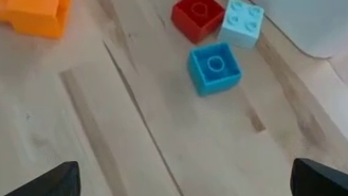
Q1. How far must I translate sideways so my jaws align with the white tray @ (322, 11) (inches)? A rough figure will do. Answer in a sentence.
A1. For the fingers to line up with the white tray @ (322, 11), the hand should shift 4in to the right.

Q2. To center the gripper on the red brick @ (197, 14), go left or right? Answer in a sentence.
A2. Relative to my fingers, the red brick @ (197, 14) is on my right.

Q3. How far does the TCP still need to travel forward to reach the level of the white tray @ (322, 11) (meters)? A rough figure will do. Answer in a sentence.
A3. Projected onto the approach axis, the distance from the fingertips to the white tray @ (322, 11) comes to 0.18m.

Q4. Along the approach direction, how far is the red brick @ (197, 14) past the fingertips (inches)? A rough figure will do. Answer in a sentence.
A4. Ignoring sideways offset, the red brick @ (197, 14) is ahead of the fingertips along the gripper's axis by 8in.

